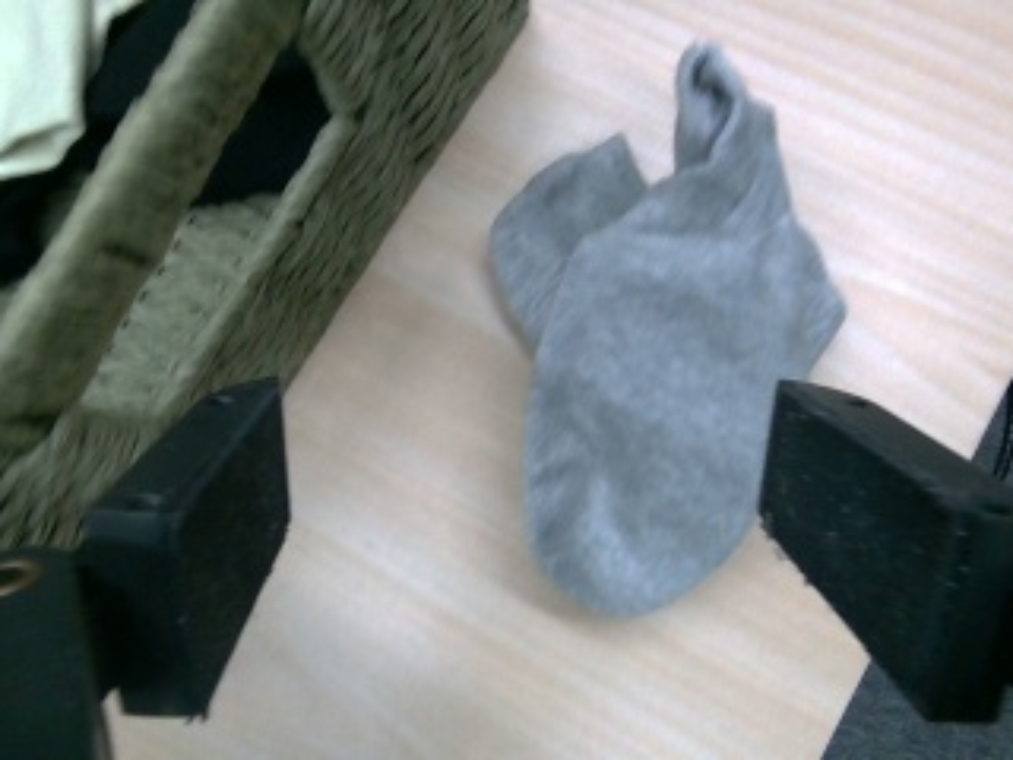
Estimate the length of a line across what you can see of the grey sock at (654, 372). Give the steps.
Real size ≈ 11.7 cm
Opposite edges: (532, 533), (786, 201)
Apparent size = √((786 − 532)² + (533 − 201)²) = 418 px
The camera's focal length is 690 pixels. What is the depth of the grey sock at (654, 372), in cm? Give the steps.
Distance = focal length × real size / apparent size = 690 × 11.7 / 418 = 19.3 cm
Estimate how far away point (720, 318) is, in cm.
18.3
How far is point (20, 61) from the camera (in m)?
0.20
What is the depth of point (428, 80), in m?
0.19
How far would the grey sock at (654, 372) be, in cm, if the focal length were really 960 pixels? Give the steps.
Distance = focal length × real size / apparent size = 960 × 11.7 / 418 = 26.9 cm
